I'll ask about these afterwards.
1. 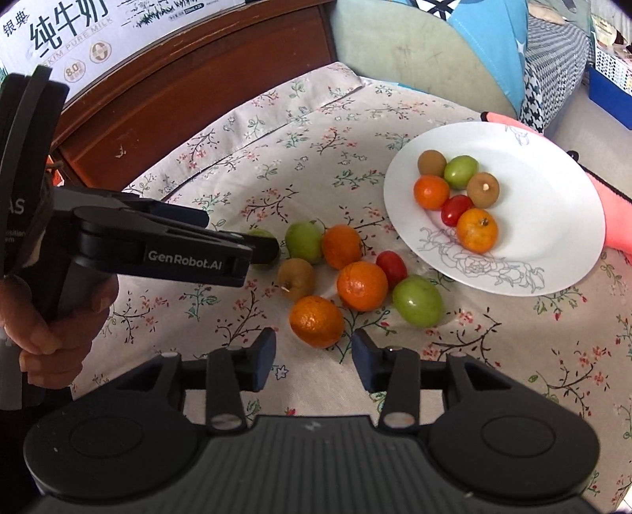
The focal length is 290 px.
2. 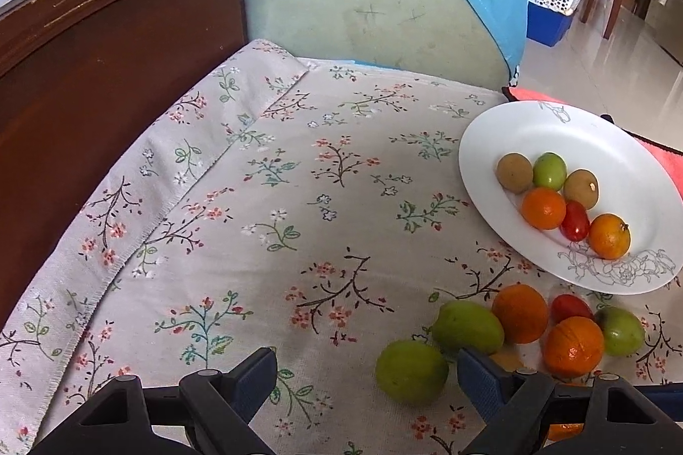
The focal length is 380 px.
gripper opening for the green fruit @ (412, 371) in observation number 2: 3.3 cm
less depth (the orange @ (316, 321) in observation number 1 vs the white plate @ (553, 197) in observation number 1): the orange
